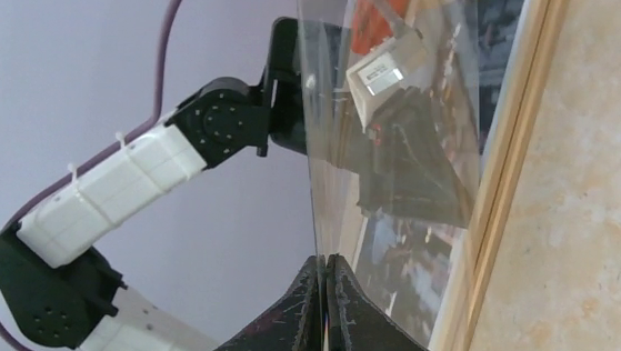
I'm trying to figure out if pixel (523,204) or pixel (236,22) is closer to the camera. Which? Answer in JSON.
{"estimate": "pixel (523,204)"}

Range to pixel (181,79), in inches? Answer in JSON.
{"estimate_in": 33.6}

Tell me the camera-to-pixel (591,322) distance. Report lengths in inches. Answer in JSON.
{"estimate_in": 10.8}

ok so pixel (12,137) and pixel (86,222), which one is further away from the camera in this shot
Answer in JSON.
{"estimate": "pixel (12,137)"}

